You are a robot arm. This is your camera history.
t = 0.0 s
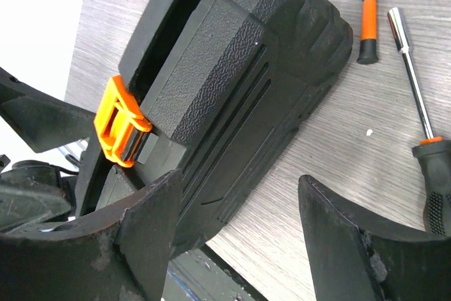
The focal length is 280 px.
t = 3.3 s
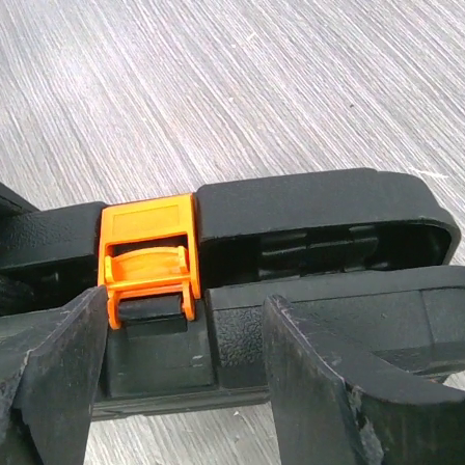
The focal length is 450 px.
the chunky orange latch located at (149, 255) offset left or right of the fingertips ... 1.3 centimeters left
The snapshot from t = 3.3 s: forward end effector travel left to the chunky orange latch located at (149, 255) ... 2.4 centimeters
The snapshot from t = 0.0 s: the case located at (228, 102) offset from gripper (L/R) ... 0.6 centimeters left
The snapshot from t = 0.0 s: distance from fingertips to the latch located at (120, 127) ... 7.7 centimeters
